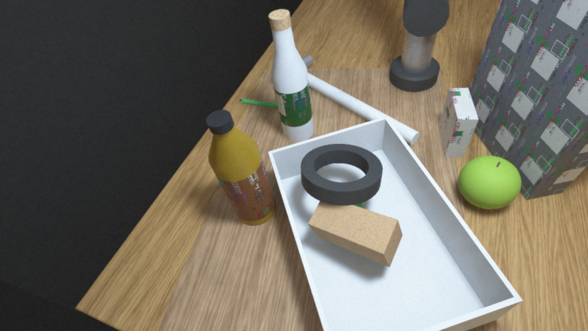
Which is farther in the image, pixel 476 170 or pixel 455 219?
pixel 476 170

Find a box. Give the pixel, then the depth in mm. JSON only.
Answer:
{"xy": [457, 122], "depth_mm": 474}

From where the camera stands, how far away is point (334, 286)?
42.3 cm

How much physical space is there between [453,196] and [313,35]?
1.862ft

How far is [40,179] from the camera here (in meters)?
0.535

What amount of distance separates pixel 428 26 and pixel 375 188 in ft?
1.074

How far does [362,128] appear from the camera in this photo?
1.670ft

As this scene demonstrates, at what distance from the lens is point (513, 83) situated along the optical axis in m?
0.445

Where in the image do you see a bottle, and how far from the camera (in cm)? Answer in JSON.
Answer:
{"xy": [290, 81], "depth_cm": 49.9}

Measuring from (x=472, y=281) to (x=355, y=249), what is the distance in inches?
5.84

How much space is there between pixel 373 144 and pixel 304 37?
0.443 metres

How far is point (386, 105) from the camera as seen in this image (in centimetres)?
63.7

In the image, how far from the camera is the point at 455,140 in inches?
19.79

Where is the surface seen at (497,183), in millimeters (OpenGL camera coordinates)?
(270, -24, -419)

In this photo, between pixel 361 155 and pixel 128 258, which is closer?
pixel 361 155

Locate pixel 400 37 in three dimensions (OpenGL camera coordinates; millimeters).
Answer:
(265, 319, -788)

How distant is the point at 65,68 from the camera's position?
53.7cm

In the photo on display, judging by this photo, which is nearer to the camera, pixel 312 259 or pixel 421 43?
pixel 312 259

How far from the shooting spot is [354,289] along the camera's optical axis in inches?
16.43
